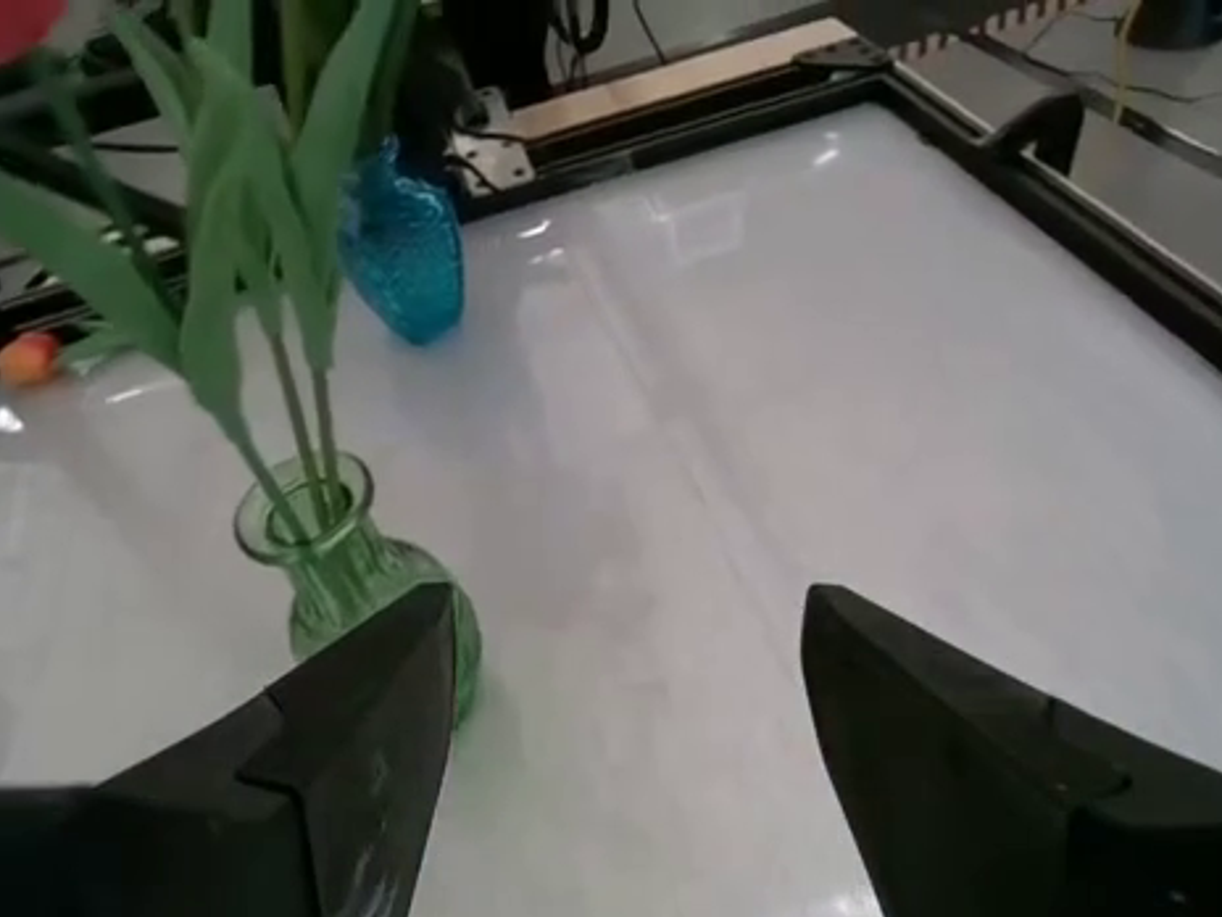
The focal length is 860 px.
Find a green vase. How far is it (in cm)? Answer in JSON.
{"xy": [351, 567], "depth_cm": 30.8}
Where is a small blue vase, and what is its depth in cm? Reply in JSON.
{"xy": [398, 227], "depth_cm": 52.2}
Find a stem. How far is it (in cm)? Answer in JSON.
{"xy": [312, 465], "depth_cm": 29.8}
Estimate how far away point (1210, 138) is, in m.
2.083
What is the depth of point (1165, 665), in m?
0.330
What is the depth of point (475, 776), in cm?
35.8
